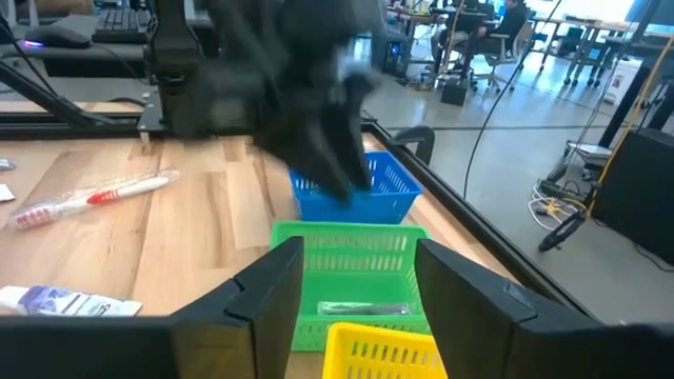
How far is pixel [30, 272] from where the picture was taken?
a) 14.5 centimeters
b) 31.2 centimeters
b

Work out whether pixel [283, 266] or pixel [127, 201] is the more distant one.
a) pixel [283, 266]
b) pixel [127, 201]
b

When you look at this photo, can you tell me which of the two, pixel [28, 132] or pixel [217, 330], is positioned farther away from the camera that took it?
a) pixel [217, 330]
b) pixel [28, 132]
b

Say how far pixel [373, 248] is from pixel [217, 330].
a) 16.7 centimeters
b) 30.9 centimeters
b

